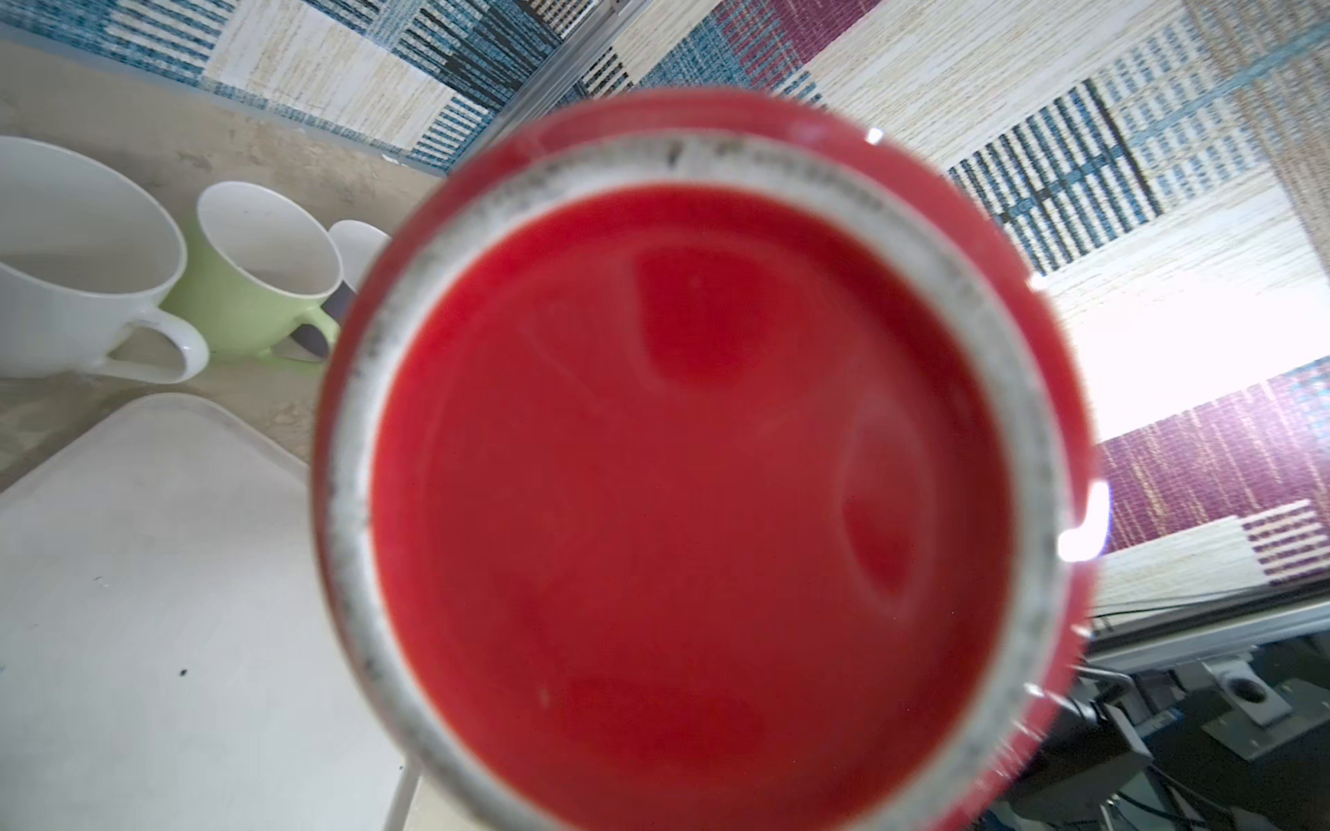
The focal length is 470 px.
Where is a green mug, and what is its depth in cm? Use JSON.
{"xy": [258, 282], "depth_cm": 28.3}
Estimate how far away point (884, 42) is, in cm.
56.1
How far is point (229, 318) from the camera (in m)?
0.299
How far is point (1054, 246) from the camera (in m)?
0.538
